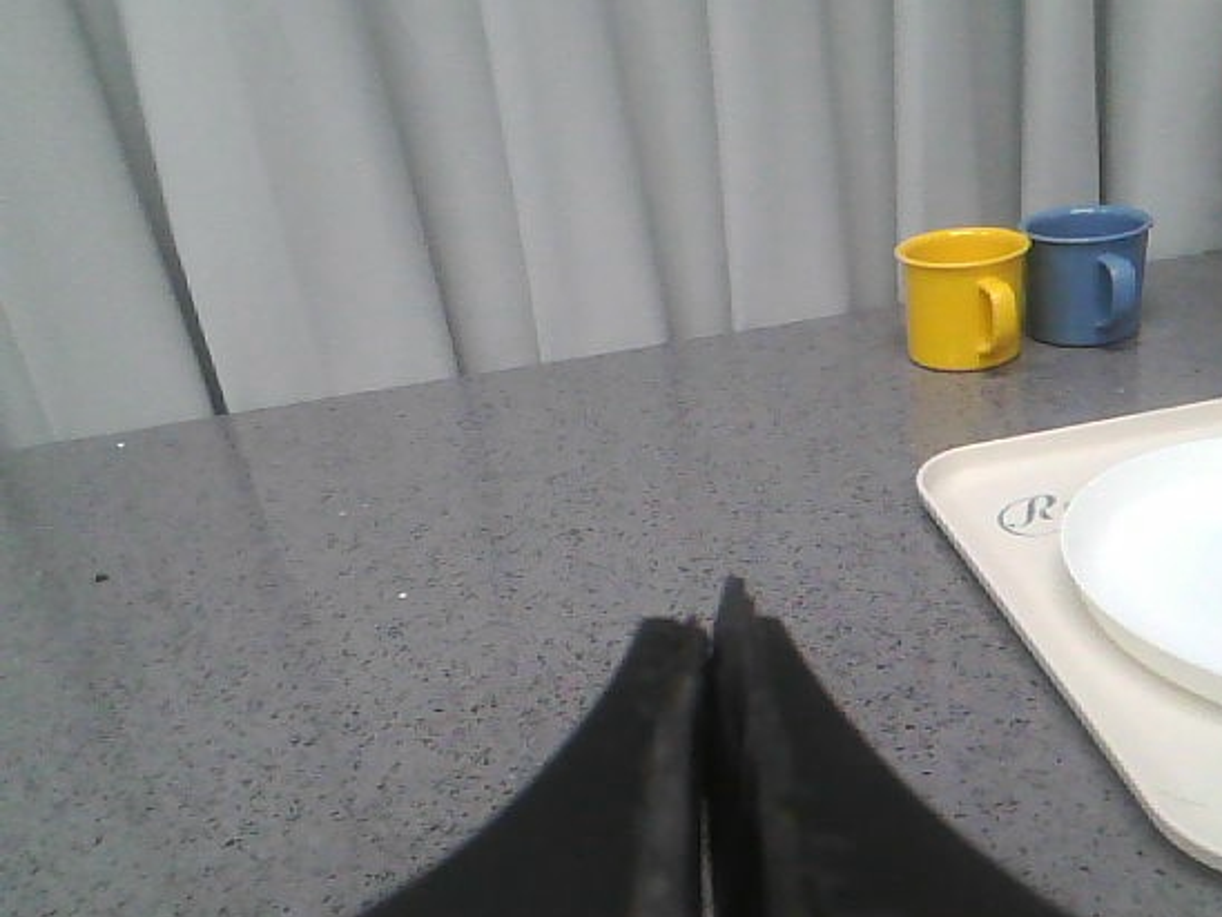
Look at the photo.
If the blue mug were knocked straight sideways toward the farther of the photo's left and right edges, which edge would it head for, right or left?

left

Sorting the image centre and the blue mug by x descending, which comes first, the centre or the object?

the object

